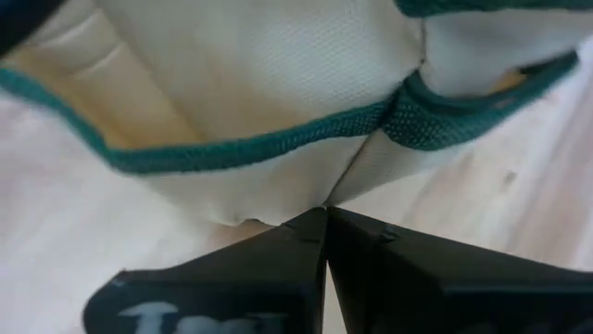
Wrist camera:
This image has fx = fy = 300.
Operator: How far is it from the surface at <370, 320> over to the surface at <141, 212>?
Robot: 12.1 cm.
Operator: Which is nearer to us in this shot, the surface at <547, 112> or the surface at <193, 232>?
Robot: The surface at <193, 232>.
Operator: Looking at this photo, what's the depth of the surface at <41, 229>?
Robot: 13.8 cm.
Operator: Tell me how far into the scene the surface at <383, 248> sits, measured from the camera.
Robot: 6.1 cm.
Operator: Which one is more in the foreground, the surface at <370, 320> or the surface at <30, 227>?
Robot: The surface at <370, 320>.
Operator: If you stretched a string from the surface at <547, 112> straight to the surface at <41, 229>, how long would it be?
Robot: 29.7 cm.
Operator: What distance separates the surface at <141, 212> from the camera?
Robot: 14.5 cm.
